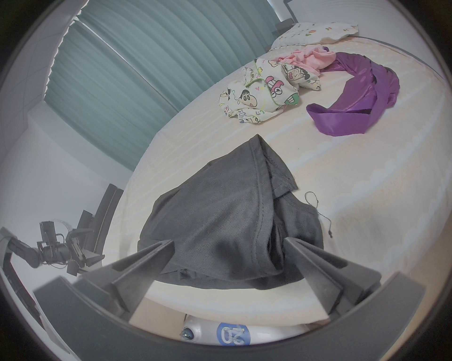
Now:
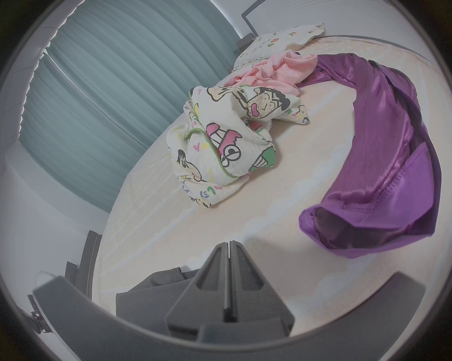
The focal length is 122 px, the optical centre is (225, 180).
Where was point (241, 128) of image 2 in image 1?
[284, 80]
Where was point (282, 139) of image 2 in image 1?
[303, 96]
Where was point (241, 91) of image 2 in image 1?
[285, 65]
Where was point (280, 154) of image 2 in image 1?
[301, 102]
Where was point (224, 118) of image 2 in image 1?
[276, 75]
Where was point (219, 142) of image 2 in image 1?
[272, 85]
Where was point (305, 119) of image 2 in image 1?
[318, 87]
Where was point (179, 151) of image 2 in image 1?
[244, 90]
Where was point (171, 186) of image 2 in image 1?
[221, 122]
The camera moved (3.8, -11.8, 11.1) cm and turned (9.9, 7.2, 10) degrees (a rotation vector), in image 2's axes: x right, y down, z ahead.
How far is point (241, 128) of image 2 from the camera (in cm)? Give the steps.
Same point in image 1: (284, 80)
Lens distortion: too large to triangulate
Depth by eye ~ 9.6 cm
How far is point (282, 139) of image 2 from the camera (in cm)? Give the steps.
Same point in image 1: (303, 96)
Lens distortion: too large to triangulate
Depth by eye ~ 14.7 cm
